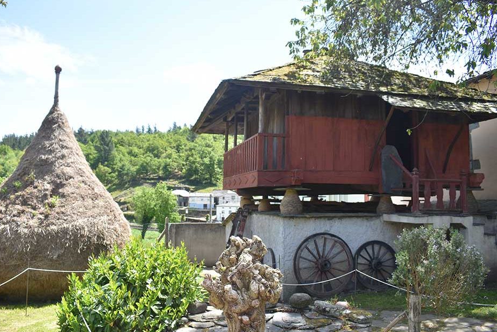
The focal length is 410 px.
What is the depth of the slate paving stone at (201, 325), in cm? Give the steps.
Edges: (188, 325), (214, 325)
True size ≈ 37.1 cm
Size in the image = 214 - 188 = 26 px
Depth = focal length × true size / size in the image = 410 × 37.1 / 26 = 585.0 cm
